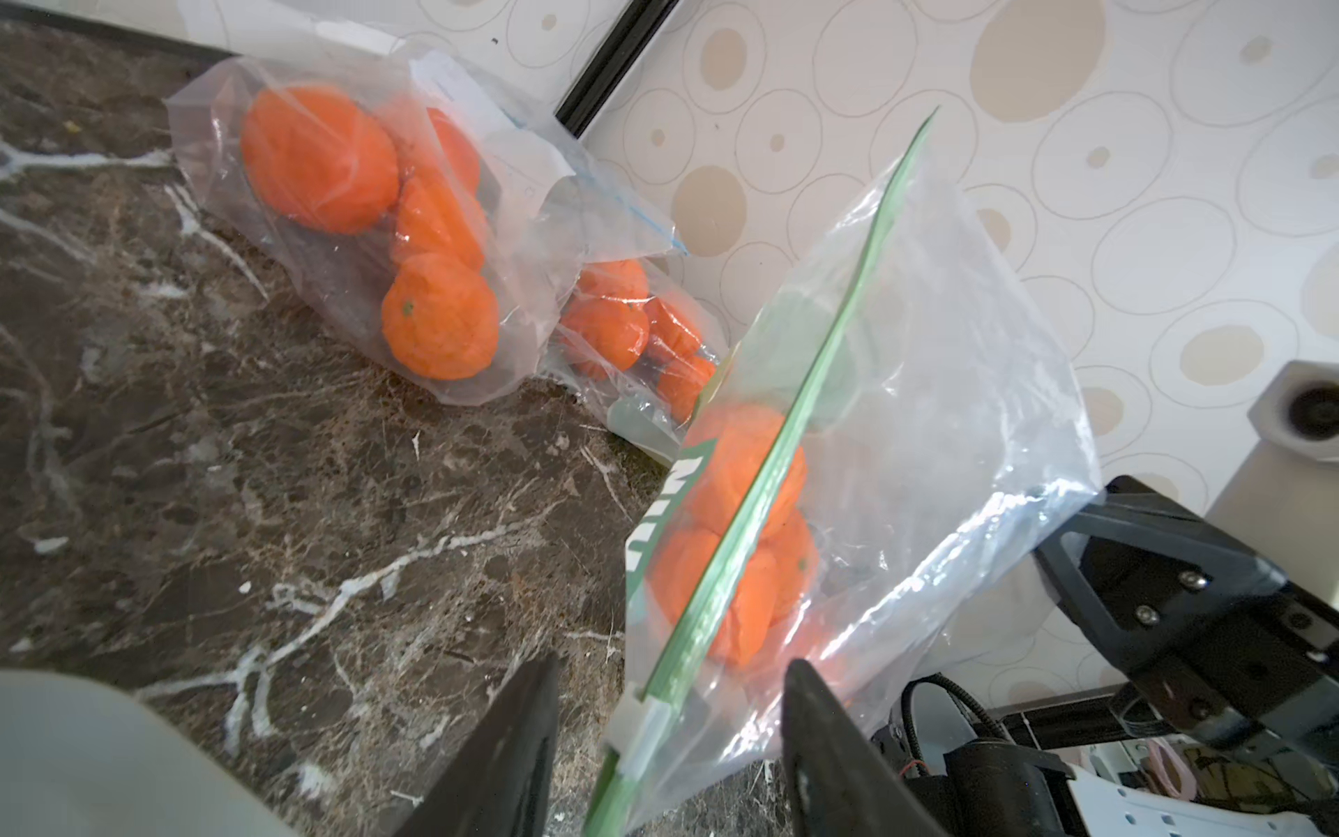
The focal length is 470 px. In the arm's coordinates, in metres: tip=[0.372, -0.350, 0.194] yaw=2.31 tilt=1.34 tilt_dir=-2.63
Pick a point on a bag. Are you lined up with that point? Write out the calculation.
Bag: at (425, 199)
Spot straight below the gripper: (638, 692)
Error right in the picture ≈ -0.097 m
Error up in the picture ≈ 0.253 m
Picture right, in the arm's axes = (cos(yaw), sin(yaw)) = (cos(2.31), sin(2.31)) = (-0.674, 0.739)
Picture up, in the arm's axes = (-sin(yaw), cos(yaw)) = (-0.739, -0.674)
Move = error right · picture right + error up · picture up = -0.097 · (-0.674, 0.739) + 0.253 · (-0.739, -0.674) = (-0.122, -0.242) m
Goal = tip + move = (0.372, -0.350) + (-0.122, -0.242) = (0.250, -0.592) m
Length of the move = √((-0.122)² + (-0.242)²) = 0.271 m
Lined up (within 0.02 m)? 0.271 ≥ 0.02, so no
